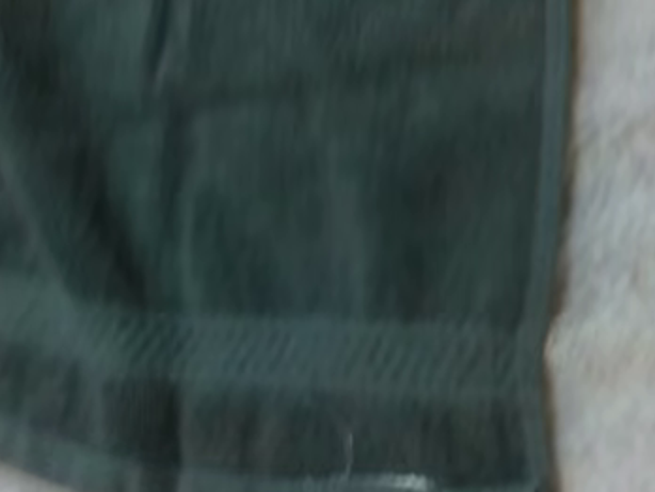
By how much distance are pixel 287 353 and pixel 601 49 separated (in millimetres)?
129

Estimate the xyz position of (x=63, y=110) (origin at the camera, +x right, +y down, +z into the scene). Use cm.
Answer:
(-8.5, -4.4, 38.7)

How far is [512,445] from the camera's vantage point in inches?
12.23

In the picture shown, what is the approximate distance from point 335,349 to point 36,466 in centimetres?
11.6

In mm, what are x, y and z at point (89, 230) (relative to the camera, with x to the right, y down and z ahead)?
(-76, -5, 377)

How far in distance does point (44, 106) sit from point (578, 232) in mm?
183

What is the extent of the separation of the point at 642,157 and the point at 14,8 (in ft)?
0.700

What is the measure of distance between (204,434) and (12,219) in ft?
0.335

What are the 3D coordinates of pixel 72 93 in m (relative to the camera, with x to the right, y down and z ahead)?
(-0.082, -0.049, 0.387)

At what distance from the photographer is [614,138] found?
0.319m

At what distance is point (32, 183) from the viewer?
387 millimetres

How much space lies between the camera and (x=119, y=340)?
370 mm

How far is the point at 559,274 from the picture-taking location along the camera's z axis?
1.024ft

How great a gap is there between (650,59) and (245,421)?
0.161 meters

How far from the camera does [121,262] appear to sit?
37.4 cm

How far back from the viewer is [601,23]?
0.333 metres

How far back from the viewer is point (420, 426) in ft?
1.065

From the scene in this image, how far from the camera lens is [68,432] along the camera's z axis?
37.9 cm
